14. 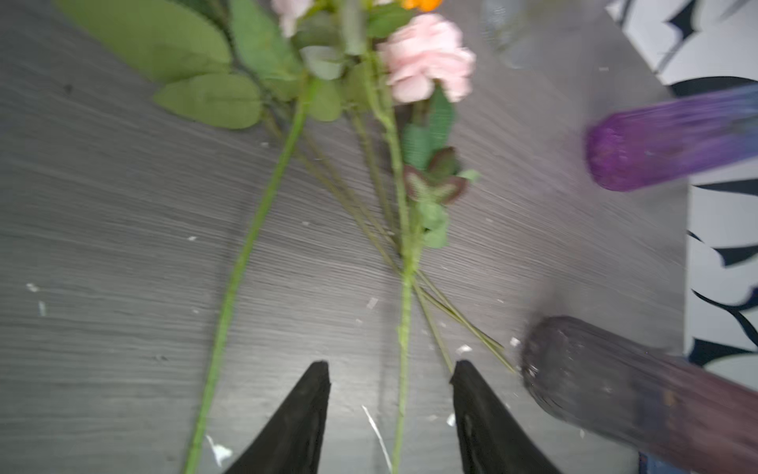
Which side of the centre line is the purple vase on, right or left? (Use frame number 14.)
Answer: Right
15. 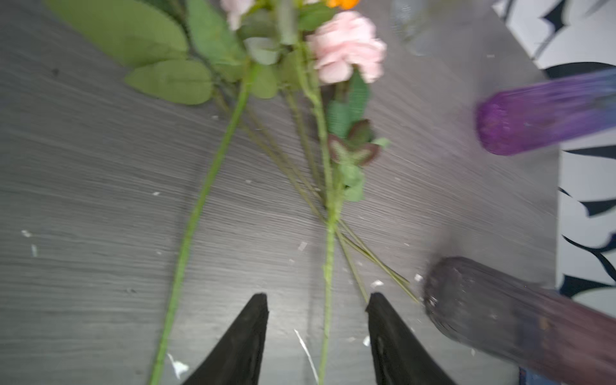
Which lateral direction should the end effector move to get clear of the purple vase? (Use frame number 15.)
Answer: Left
